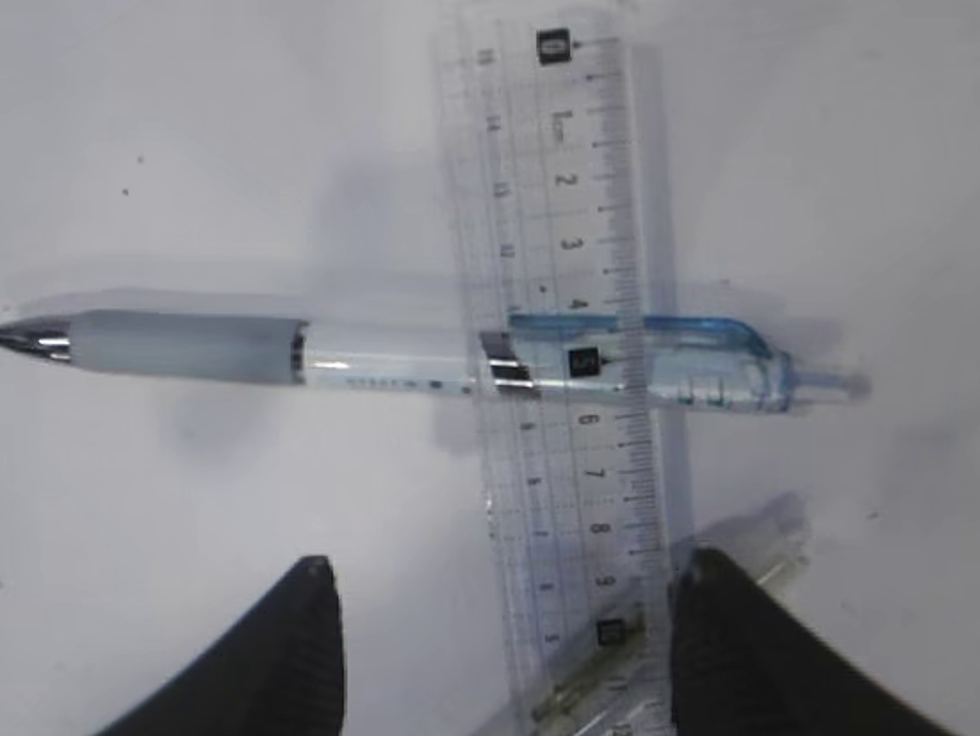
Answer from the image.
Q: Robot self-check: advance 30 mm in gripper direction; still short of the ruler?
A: Yes.
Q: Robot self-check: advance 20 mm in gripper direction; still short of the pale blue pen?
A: Yes.
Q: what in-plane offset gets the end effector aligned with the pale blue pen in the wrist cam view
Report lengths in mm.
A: 36 mm to the right / 16 mm up.
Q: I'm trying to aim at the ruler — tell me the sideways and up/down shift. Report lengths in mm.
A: 7 mm to the right / 53 mm up.
